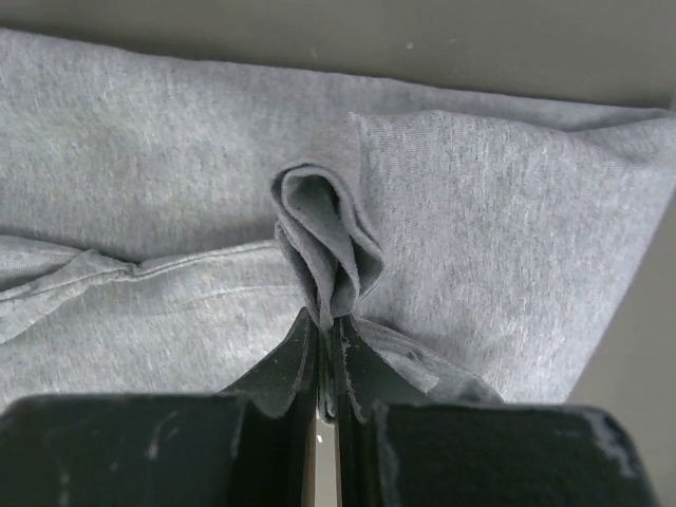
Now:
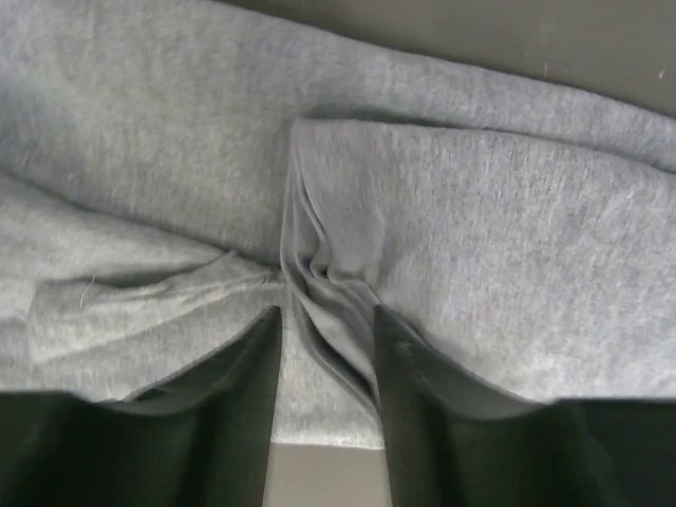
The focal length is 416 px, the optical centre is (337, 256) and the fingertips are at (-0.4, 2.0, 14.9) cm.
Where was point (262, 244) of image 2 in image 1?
[119, 240]
